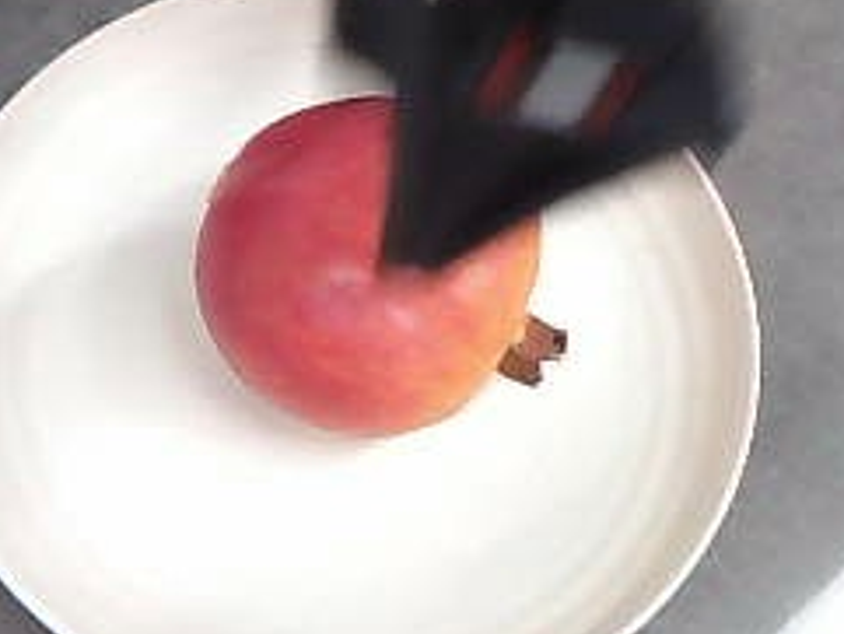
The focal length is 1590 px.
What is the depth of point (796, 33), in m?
0.487
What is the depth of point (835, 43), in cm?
48.9
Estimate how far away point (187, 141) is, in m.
0.418
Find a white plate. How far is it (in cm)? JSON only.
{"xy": [260, 569], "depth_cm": 36.9}
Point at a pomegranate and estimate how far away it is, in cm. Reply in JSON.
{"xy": [362, 348], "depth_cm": 34.3}
